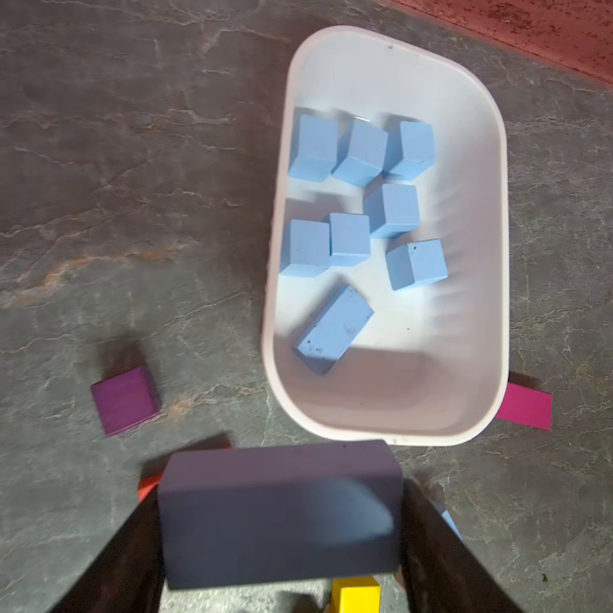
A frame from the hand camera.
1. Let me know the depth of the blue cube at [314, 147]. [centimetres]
24.5
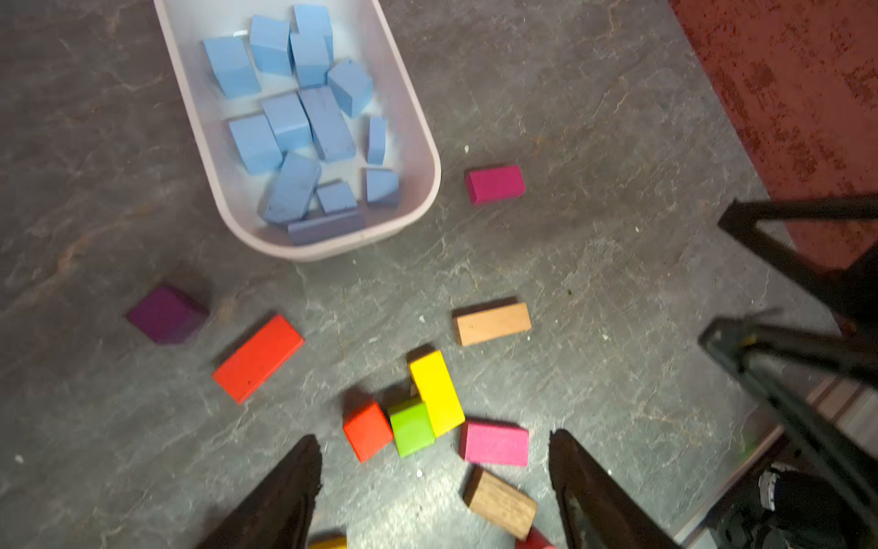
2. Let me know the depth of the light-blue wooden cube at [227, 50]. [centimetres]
25.9
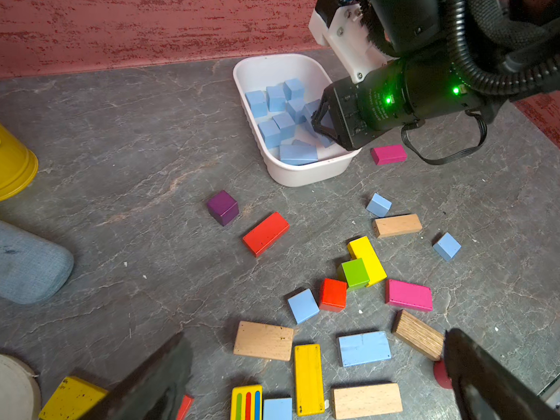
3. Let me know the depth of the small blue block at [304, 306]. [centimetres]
31.2
